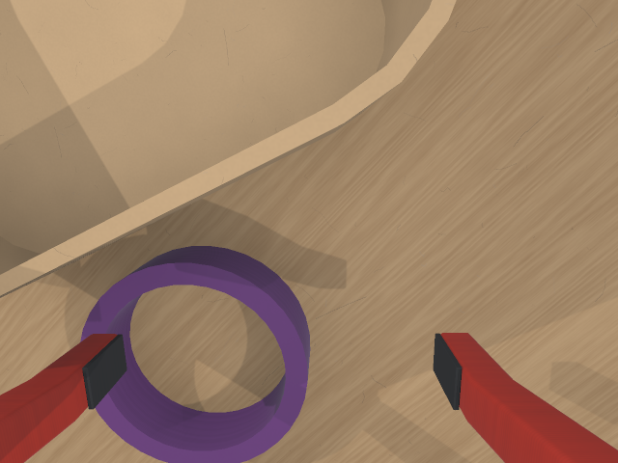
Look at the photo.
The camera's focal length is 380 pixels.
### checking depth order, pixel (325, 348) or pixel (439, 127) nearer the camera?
Pixel (439, 127)

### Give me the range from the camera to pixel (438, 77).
Around 148 mm

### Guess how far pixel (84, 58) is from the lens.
Around 150 mm

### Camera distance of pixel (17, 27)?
Around 148 mm

